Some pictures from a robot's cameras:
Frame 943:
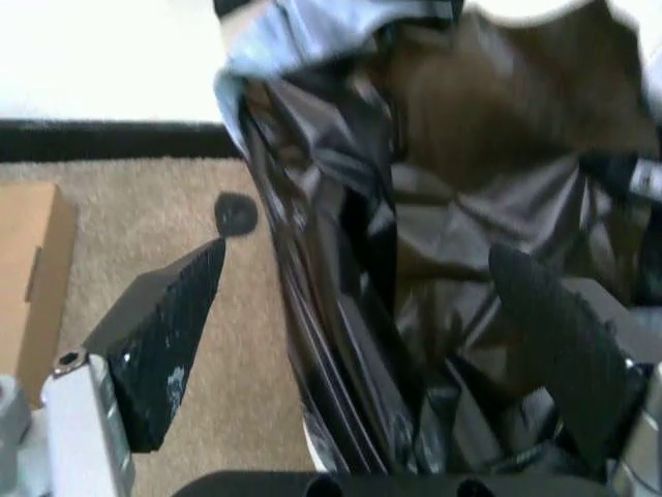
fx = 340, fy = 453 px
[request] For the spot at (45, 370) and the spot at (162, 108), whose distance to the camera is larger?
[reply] The spot at (162, 108)
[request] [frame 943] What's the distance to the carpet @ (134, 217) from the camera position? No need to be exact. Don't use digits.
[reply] Eighteen inches
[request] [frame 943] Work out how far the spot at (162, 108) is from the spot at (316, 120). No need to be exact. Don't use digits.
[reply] Fourteen inches
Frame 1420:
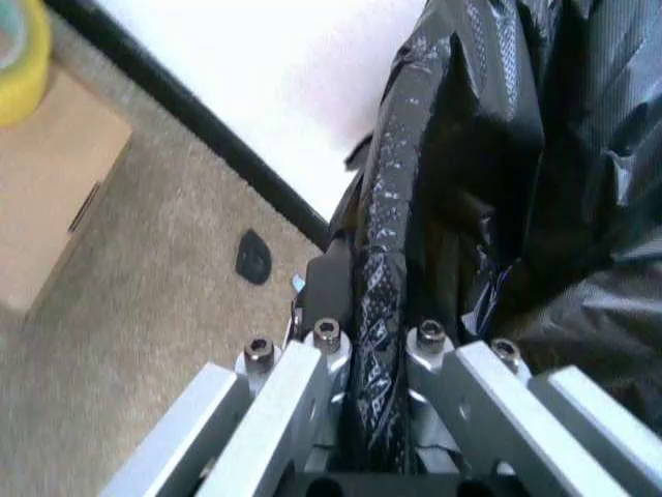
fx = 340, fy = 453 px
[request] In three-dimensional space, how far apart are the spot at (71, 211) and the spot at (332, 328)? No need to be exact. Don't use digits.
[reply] Fourteen inches
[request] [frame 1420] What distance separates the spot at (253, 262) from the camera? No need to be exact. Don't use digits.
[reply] Twenty-one inches
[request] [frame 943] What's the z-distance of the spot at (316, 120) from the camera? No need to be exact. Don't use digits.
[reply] Seven inches
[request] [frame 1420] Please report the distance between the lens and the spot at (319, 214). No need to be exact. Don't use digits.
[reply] Twenty-two inches
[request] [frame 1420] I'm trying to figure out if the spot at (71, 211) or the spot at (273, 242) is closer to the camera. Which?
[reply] The spot at (71, 211)
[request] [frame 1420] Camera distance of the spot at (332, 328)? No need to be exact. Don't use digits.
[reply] Four inches
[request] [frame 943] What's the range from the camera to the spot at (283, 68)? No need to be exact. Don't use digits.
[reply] Eight inches
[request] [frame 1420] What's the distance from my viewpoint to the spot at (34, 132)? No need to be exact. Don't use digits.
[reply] Thirteen inches
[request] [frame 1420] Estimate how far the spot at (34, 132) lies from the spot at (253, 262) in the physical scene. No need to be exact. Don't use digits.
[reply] Eleven inches
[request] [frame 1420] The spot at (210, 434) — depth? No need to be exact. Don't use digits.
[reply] Three inches
